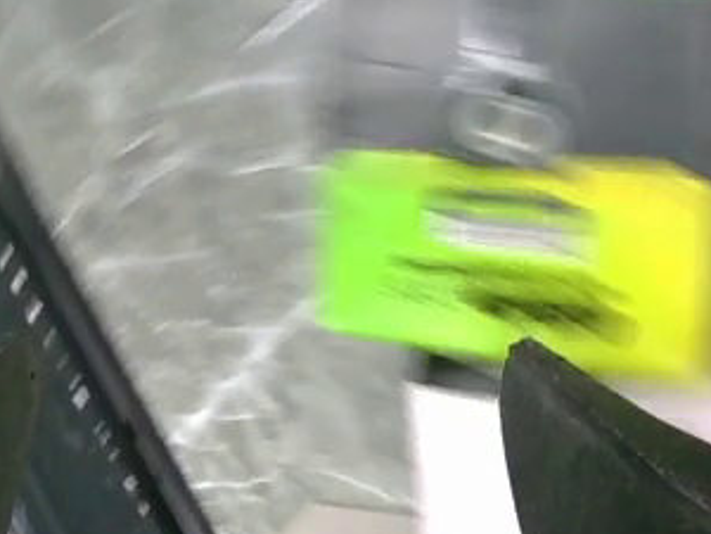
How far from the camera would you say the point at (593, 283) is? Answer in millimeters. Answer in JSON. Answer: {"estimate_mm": 218}
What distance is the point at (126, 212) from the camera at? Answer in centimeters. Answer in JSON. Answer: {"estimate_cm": 33.5}
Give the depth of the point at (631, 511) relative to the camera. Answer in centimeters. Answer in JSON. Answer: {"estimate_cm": 9.1}
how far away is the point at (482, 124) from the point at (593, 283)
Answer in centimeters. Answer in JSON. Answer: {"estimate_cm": 4.5}
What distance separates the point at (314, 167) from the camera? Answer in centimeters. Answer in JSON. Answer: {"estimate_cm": 30.1}
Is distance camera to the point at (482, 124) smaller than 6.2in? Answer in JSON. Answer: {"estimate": false}
